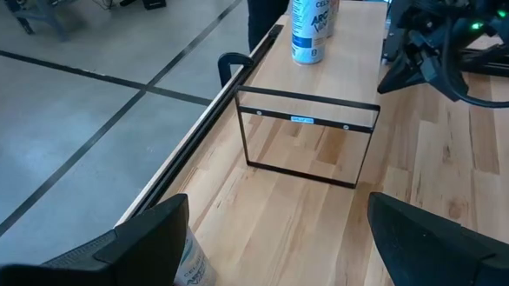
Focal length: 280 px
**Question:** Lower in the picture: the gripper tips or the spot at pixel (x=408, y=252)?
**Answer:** the spot at pixel (x=408, y=252)

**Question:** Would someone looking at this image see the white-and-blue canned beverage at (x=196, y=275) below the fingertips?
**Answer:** yes

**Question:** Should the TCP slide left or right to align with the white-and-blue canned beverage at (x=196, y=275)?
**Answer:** left

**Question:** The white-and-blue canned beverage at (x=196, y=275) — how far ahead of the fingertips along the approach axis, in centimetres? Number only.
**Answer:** 18.1

